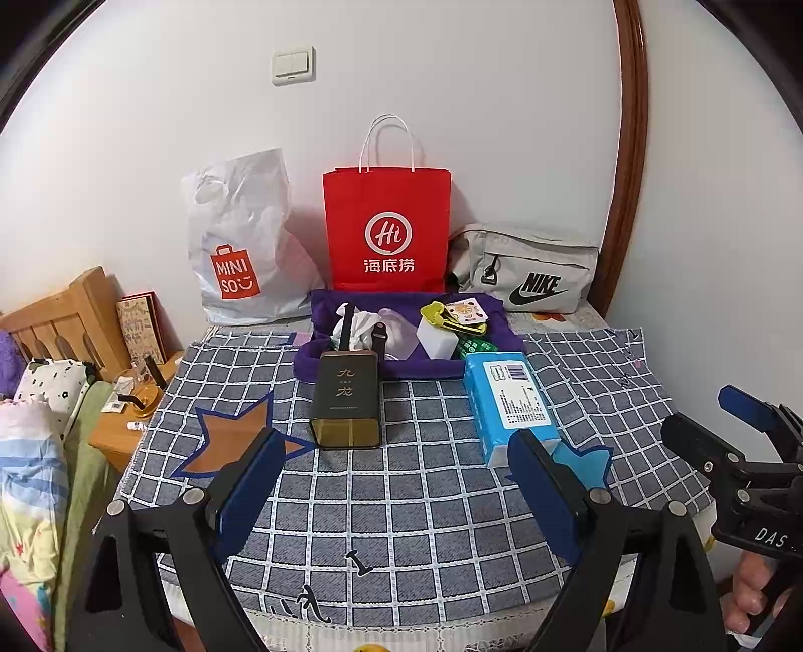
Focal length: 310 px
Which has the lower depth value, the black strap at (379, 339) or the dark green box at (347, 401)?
dark green box
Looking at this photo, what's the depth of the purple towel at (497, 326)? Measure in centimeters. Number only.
53.4
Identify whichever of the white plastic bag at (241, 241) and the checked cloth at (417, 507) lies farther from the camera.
white plastic bag
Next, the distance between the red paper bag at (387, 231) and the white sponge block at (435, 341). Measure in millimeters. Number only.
226
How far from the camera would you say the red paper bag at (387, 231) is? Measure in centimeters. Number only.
53.8
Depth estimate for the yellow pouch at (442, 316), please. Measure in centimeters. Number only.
49.0
